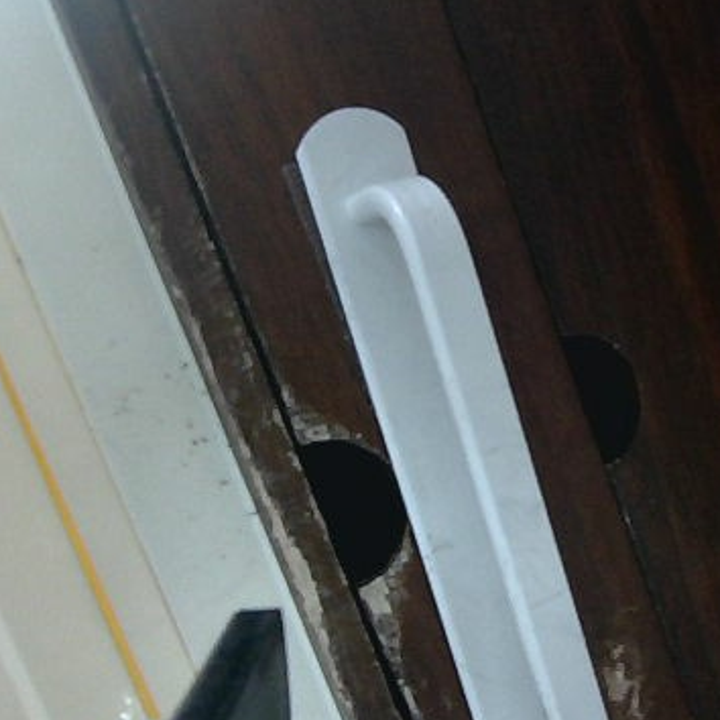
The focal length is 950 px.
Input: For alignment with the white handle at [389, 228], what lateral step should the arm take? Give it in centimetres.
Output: 4.1 cm to the left
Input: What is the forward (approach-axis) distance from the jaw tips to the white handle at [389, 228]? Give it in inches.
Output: approximately 3.5 in
